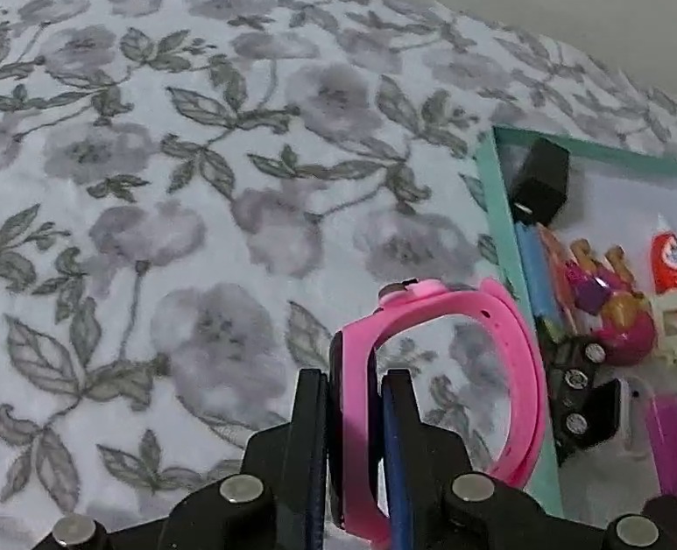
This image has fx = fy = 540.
Query: Measure how far point (146,152) and point (558,270) are from each other. In cm, please. Digits only.
Result: 25.9
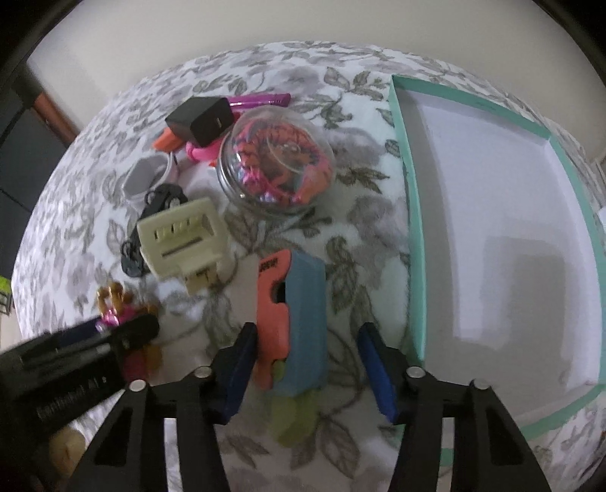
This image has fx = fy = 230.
Query: Measure how far point (278,438) and point (505,260) are from each other. In cm, please. Digits only.
Result: 18.6
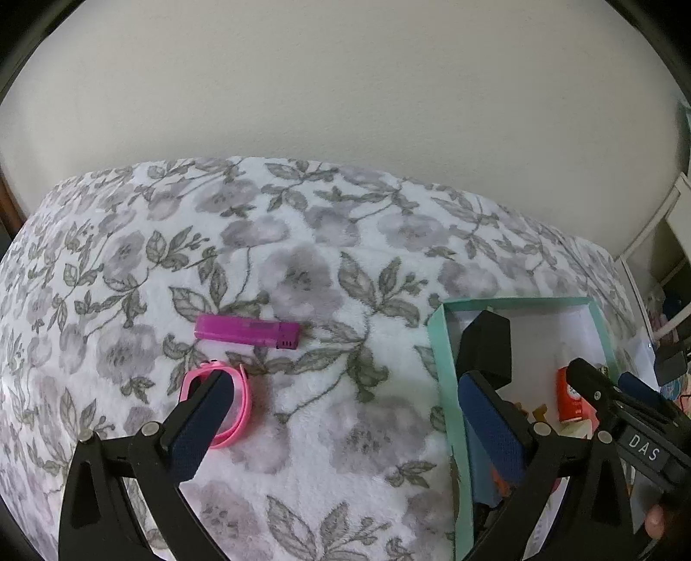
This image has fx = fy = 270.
Query: Measure how far point (527,255) and point (310,420) are from each other. In cm, please. Digits only.
Result: 30.1
